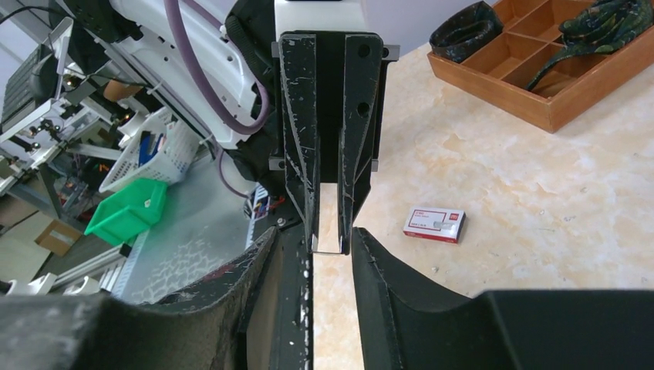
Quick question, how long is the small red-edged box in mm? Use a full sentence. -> In the real world, the longest dimension of the small red-edged box is about 67 mm.
